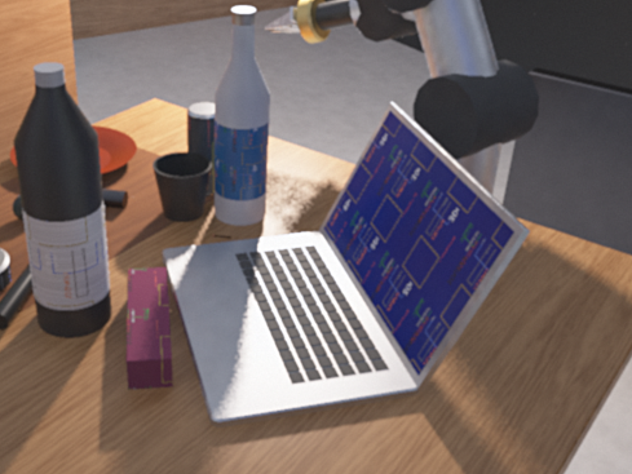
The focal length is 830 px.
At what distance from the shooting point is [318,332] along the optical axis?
37.75 inches

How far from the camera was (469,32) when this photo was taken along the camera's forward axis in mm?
1055

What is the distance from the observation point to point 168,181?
1134 mm

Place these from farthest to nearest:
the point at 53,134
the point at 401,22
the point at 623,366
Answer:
the point at 401,22, the point at 623,366, the point at 53,134

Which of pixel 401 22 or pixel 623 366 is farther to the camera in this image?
pixel 401 22

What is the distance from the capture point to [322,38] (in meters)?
1.353

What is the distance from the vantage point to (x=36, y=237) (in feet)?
2.860

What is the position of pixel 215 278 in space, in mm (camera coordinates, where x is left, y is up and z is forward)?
(128, -52, 1040)

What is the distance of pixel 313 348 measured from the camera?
93.2cm

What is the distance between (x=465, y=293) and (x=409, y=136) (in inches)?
9.85

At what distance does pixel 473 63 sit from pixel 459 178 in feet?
0.685

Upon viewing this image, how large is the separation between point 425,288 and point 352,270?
0.509 feet

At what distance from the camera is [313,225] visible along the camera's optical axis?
119.4cm

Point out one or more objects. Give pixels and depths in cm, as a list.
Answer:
- box (147, 329): 89.6 cm
- laptop (347, 287): 104.2 cm
- bottle (62, 209): 85.1 cm

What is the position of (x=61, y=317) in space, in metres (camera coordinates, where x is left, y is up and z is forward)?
(0.289, -0.091, 0.921)

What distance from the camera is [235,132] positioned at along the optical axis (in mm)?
1106

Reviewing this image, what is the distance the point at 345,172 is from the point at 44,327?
0.585m

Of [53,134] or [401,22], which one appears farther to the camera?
[401,22]
